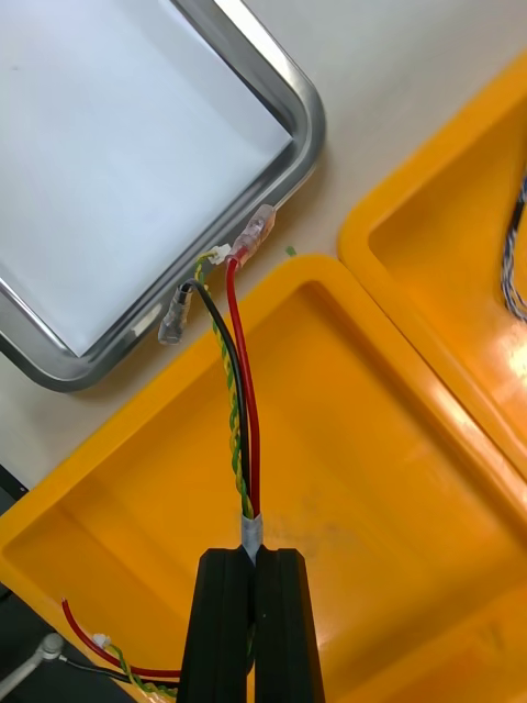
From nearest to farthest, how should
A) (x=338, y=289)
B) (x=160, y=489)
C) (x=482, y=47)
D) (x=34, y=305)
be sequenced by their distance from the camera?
(x=338, y=289)
(x=482, y=47)
(x=34, y=305)
(x=160, y=489)

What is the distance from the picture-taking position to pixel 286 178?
257 millimetres

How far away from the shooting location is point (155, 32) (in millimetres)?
267

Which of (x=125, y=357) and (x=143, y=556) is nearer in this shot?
(x=125, y=357)

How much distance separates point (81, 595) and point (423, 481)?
26.9 cm

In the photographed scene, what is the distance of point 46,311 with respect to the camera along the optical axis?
0.31 meters

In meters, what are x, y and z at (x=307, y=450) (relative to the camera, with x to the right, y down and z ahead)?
(0.041, 0.075, 0.328)

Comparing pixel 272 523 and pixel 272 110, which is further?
pixel 272 523

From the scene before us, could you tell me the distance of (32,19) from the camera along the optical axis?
0.881 ft

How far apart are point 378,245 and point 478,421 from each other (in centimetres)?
12.8

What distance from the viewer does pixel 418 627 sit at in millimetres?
362

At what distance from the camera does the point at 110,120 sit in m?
0.28

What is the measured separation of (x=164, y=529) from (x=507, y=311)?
30.7 centimetres

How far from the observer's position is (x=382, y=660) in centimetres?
37.1

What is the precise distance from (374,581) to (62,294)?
332 millimetres

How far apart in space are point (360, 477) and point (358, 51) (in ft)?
0.95

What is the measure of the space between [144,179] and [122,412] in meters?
0.15

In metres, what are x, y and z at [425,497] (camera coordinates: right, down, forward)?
(0.132, 0.113, 0.333)

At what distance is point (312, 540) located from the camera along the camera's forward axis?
13.63 inches

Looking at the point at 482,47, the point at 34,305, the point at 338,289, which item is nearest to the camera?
the point at 338,289

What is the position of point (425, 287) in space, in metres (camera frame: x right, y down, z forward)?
(0.117, -0.044, 0.296)

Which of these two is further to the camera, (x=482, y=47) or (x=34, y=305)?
(x=34, y=305)

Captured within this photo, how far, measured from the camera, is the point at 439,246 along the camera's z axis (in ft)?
0.95
